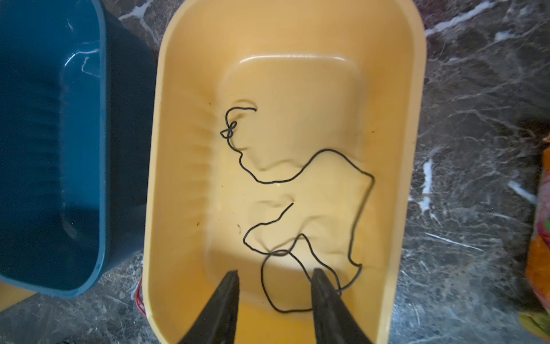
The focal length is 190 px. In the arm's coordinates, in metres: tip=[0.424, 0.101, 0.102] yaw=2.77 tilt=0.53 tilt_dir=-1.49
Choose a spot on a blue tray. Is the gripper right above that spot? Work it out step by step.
Blue tray: pixel (102, 149)
Where the gripper would land: (296, 229)
Error right in the image ≈ -0.137 m
Error up in the image ≈ 0.066 m
Image right, in the arm's axes = (cos(yaw), sin(yaw)) = (cos(2.77), sin(2.77)) = (-0.932, 0.363)
Image up, in the arm's axes = (-sin(yaw), cos(yaw)) = (-0.363, -0.932)
Move = error right * image right + error up * image up = -0.137 * (-0.932, 0.363) + 0.066 * (-0.363, -0.932) = (0.104, -0.111) m
New position = tip + move = (0.424, 0.101) + (0.104, -0.111) = (0.528, -0.010) m
Length of the move = sqrt(0.104^2 + (-0.111)^2) = 0.152 m
Lined up (within 0.02 m)? 0.152 >= 0.02, so no
